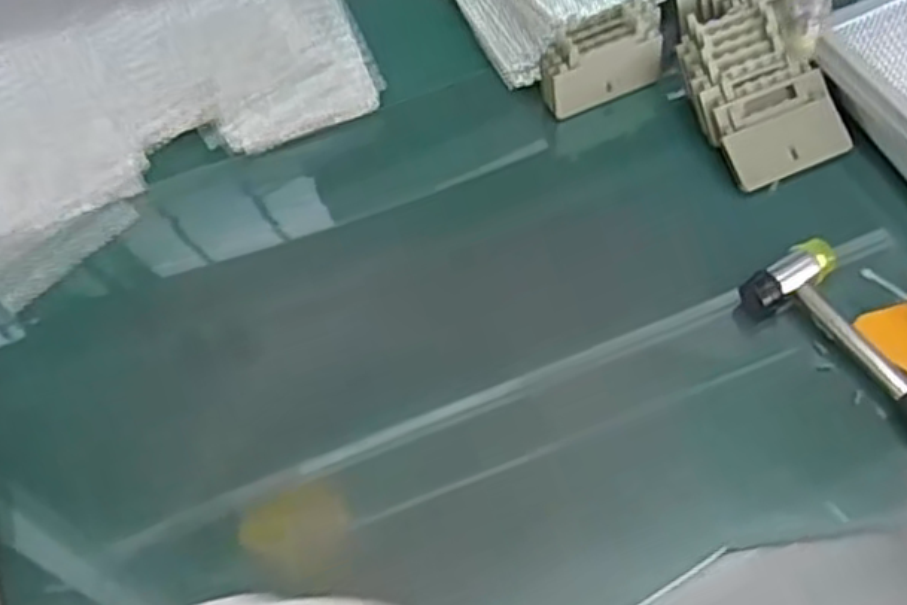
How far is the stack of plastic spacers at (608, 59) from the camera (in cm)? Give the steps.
Opposite edges: (540, 84), (662, 33)
Real size ≈ 9.4 cm
Size in pixels = √((662 − 540)² + (84 − 33)²) = 132 px
Focal length ≈ 940 px
Depth = focal length × real size ÷ size in pixels = 940 × 9.4 ÷ 132 = 66.9 cm
